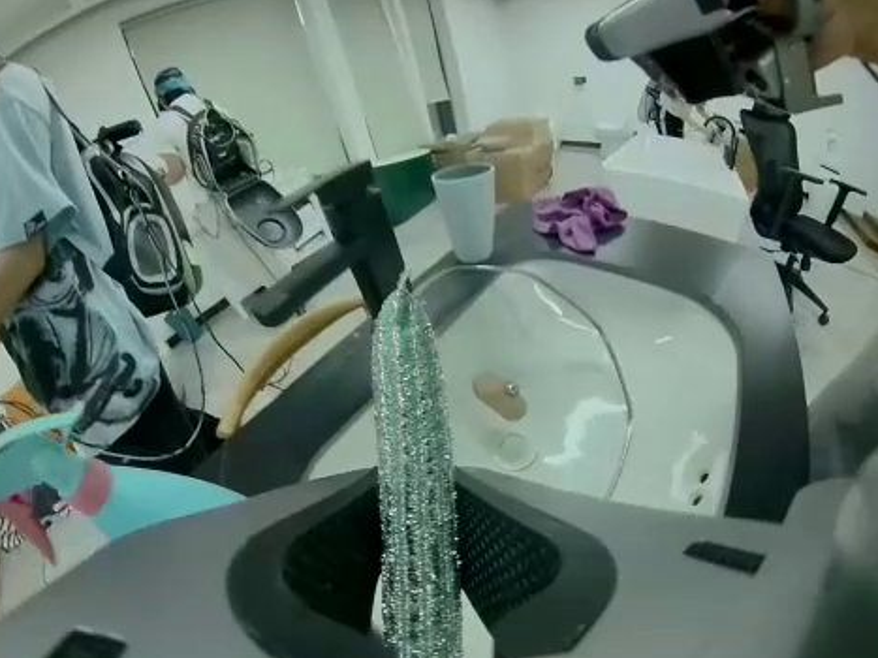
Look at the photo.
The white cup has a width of 6.6 centimeters.
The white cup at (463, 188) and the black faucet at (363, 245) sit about 16.0 centimeters from each other.
